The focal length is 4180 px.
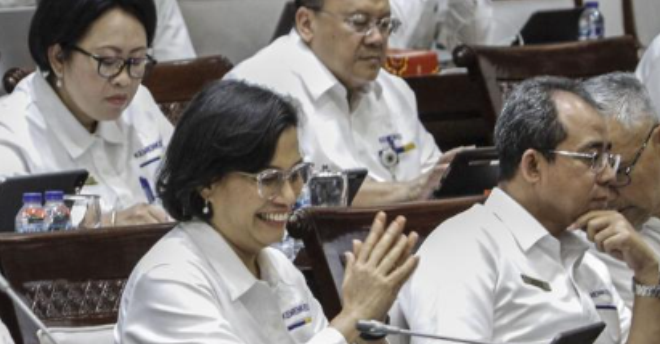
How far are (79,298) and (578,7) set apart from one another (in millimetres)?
6834

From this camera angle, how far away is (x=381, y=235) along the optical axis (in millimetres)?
7464

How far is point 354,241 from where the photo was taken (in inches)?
298

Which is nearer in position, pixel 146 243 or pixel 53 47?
pixel 146 243

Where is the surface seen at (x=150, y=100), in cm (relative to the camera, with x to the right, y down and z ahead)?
(-47, -19, 1085)

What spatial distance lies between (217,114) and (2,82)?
4886 mm

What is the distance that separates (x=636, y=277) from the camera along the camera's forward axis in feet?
27.1

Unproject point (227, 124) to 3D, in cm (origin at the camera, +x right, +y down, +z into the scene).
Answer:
(-18, -8, 744)

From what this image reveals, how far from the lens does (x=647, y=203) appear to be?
8.92 metres

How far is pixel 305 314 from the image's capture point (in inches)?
302

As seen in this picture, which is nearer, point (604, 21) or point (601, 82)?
point (601, 82)

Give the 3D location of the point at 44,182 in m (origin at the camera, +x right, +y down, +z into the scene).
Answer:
(-0.62, 0.02, 8.99)

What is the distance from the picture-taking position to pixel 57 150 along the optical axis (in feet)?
33.4

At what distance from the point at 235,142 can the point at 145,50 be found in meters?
2.80

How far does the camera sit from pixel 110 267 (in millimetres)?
7924

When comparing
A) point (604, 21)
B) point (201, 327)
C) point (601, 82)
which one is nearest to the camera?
point (201, 327)

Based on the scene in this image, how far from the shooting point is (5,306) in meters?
7.93

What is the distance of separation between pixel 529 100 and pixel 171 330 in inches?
46.7

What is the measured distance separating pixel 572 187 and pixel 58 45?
245 centimetres

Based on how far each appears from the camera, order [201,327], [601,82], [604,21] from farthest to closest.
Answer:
[604,21] > [601,82] > [201,327]

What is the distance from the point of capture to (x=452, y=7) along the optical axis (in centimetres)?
1438

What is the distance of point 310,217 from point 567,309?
1.71 ft
